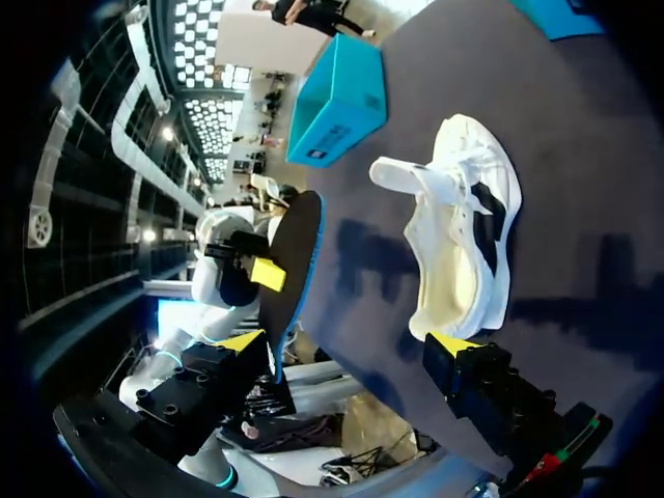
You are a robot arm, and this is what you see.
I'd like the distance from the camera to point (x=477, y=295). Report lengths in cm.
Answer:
18.2 cm
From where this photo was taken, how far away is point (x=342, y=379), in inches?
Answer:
62.8 in
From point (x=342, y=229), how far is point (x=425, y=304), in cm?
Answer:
41.3 cm
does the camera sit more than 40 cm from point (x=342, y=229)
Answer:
Yes
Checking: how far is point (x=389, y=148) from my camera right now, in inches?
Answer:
16.6 in
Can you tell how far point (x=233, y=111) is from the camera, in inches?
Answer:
217.1 in
